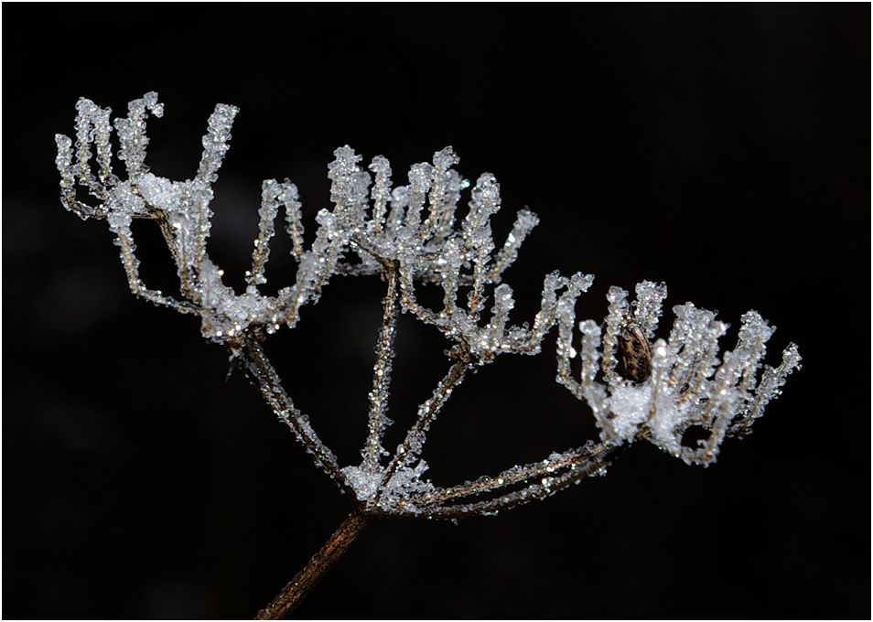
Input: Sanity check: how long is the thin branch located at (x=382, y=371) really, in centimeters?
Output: About 1.8 cm, I think.
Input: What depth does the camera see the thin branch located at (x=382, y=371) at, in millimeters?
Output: Somewhere near 131 mm.
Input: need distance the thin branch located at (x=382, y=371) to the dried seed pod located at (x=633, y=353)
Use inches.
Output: Just about 0.8 in.
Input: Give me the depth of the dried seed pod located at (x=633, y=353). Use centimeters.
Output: Depth: 12.9 cm.
